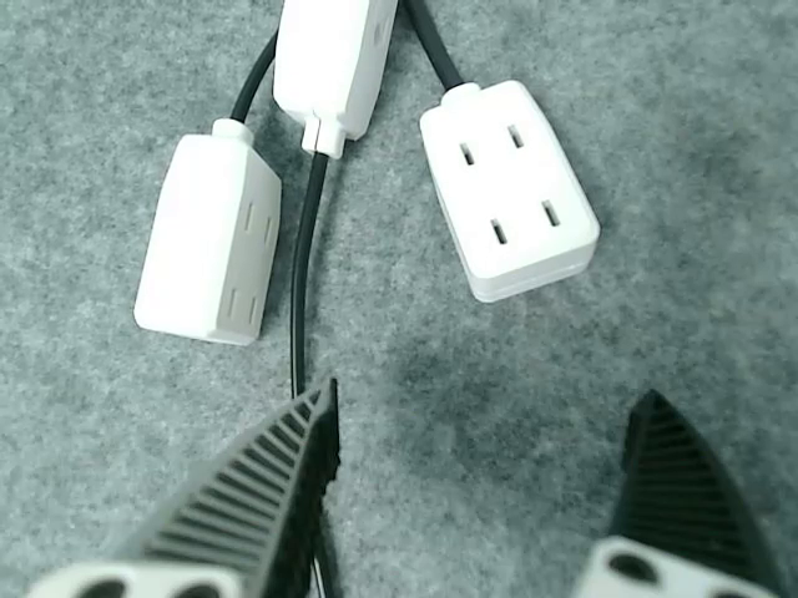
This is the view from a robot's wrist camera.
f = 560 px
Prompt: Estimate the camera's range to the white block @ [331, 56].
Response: 13.3 centimetres.

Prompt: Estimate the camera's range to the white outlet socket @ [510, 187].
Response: 12.8 centimetres.

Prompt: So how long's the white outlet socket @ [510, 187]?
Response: 5.6 centimetres.

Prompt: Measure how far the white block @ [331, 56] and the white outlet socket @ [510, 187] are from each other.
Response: 5.2 centimetres.

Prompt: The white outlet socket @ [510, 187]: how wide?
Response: 3.0 centimetres.

